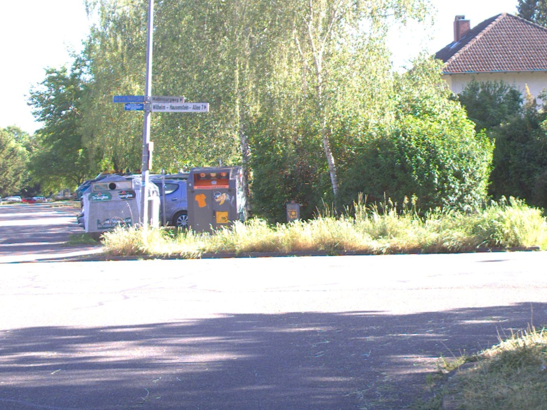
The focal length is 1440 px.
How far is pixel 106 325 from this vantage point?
15.5 m

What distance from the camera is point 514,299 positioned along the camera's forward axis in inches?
670

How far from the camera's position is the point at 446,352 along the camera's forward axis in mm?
12706

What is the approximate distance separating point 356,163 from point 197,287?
16.4m

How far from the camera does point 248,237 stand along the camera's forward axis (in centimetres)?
3094

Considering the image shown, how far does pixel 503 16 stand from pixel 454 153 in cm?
4397

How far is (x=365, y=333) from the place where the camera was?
46.5ft

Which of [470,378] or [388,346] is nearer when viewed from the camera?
[470,378]

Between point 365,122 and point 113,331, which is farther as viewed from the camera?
point 365,122

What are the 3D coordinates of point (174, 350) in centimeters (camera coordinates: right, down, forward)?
(-91, 132, 1316)

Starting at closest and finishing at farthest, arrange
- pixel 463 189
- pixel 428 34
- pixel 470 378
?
pixel 470 378 → pixel 463 189 → pixel 428 34

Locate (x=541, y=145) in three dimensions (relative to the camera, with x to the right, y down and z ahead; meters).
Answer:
(8.88, -1.94, 47.56)

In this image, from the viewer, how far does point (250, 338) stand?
1389 cm

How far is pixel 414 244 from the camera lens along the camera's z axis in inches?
1163

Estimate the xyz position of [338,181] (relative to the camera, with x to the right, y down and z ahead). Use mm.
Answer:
(1643, -572, 36167)

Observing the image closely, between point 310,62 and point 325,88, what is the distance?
854 millimetres

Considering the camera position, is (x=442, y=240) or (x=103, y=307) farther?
(x=442, y=240)

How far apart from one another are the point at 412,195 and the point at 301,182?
5863 mm

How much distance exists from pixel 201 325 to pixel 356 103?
1940 centimetres

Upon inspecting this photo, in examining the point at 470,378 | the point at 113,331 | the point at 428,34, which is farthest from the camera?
the point at 428,34

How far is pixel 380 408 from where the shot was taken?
976 centimetres

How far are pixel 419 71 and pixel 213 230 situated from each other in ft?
33.0

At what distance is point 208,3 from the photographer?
38.4 meters
